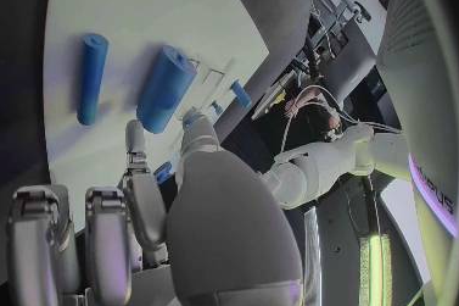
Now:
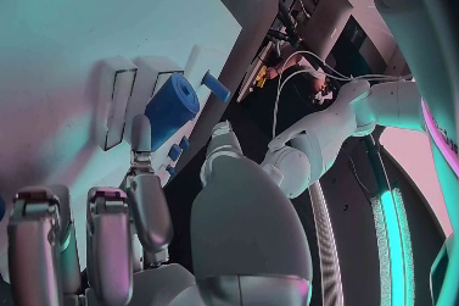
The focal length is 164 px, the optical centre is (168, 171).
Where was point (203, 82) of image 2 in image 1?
[232, 87]
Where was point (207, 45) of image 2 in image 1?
[241, 60]
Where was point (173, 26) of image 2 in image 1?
[224, 40]
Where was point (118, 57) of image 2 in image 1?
[189, 50]
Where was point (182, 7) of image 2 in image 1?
[232, 29]
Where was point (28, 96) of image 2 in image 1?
[138, 49]
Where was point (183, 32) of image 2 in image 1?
[228, 46]
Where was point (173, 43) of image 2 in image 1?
[220, 51]
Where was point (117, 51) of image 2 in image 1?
[190, 45]
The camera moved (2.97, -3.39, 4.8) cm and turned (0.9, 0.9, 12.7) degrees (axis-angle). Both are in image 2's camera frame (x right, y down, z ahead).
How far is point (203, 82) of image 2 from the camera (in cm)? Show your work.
Match in image 1: (232, 87)
Lens distortion: too large to triangulate
Depth ≈ 22.1 cm
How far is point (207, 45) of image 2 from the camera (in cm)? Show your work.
Match in image 1: (241, 60)
Lens distortion: too large to triangulate
Depth ≈ 18.2 cm
